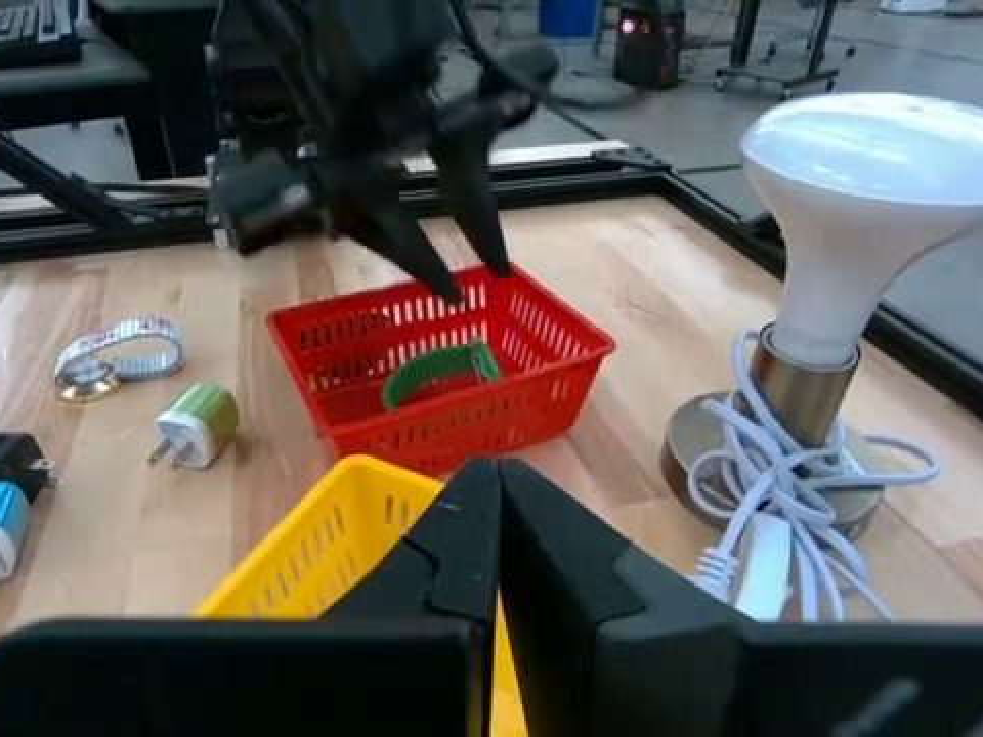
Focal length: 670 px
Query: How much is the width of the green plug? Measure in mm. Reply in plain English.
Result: The real-world width of the green plug is close to 41 mm.
